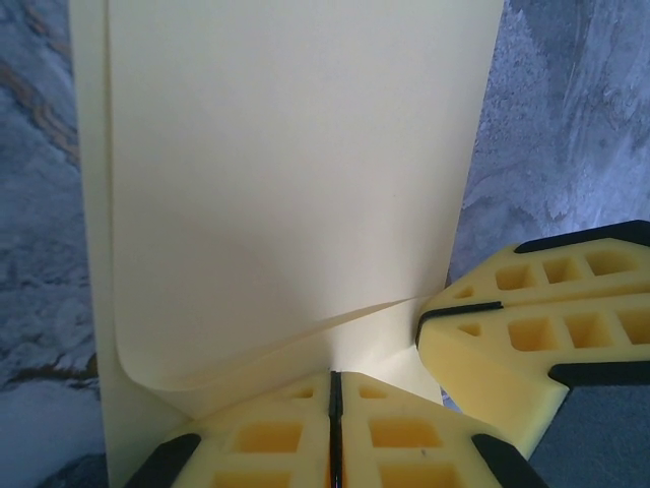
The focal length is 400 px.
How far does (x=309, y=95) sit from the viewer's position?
0.224ft

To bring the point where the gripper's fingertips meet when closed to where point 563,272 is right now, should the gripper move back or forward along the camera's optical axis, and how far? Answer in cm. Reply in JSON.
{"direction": "forward", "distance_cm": 1.8}

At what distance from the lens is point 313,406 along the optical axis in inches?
2.87

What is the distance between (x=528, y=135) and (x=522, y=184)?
0.018 m

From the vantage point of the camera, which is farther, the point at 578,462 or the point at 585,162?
the point at 585,162

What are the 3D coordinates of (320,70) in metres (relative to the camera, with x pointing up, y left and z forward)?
(0.030, 0.002, 0.068)

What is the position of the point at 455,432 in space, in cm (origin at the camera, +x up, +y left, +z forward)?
(-3.0, -2.0, 6.4)

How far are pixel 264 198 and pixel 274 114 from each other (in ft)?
0.045

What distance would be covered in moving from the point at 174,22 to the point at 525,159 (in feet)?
0.435

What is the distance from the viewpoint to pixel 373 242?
0.305 feet

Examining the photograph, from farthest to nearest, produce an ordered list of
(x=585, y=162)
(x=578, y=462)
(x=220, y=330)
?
(x=585, y=162) → (x=578, y=462) → (x=220, y=330)

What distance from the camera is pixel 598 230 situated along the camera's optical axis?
113 millimetres

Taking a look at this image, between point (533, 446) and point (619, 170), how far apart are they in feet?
0.835

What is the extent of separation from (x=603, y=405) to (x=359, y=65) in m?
0.085

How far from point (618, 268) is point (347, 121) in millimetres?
83

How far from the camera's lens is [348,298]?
0.301ft

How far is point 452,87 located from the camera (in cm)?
9.9

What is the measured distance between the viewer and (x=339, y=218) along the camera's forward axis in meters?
0.083

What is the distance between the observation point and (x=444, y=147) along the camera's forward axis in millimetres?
104

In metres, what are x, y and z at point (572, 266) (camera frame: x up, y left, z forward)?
(-0.006, -0.066, 0.107)

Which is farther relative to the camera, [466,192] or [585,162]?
[585,162]

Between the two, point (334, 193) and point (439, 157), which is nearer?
point (334, 193)

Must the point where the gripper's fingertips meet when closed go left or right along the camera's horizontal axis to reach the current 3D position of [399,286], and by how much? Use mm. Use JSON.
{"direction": "right", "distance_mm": 17}

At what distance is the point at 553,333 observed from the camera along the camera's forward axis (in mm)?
93

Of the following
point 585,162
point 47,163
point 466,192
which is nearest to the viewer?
point 47,163

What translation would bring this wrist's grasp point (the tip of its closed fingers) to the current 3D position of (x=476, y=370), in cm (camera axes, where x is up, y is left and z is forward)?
(0.4, -3.5, 0.5)

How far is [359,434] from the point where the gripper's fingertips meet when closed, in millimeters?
30
